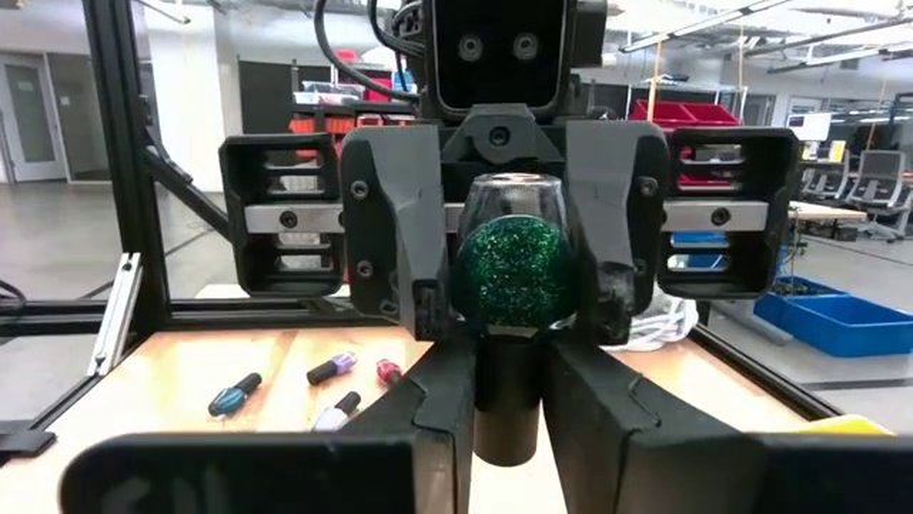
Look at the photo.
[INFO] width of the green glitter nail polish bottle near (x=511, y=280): 1 in
